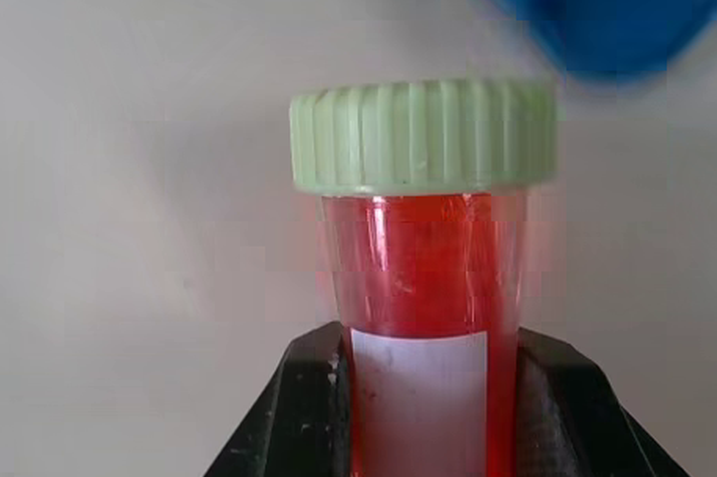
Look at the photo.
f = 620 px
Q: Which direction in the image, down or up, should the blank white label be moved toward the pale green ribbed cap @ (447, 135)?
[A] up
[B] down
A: [A] up
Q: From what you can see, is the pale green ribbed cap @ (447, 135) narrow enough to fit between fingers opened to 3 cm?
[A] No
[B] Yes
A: [B] Yes
